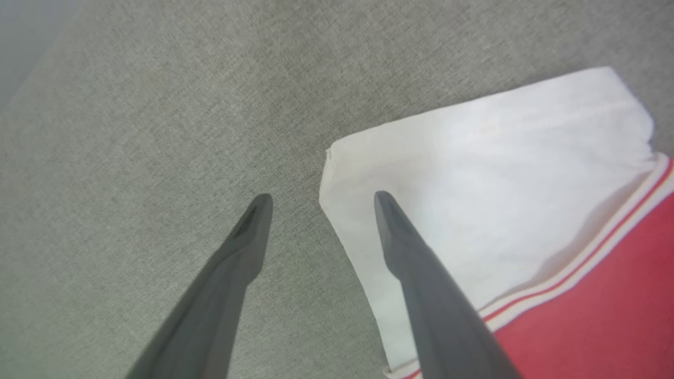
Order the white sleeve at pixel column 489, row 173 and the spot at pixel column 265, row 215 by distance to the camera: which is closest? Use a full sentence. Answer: In the comparison between the white sleeve at pixel column 489, row 173 and the spot at pixel column 265, row 215, the closer to the camera is the spot at pixel column 265, row 215.
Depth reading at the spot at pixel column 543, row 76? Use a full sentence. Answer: Seen from the camera, the spot at pixel column 543, row 76 lies at a depth of 0.113 m.
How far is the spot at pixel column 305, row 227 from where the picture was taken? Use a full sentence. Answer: The camera is separated from the spot at pixel column 305, row 227 by 0.133 m.
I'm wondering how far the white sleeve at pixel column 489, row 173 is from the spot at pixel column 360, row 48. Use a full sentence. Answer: Going straight from the spot at pixel column 360, row 48 to the white sleeve at pixel column 489, row 173 covers 0.084 m.
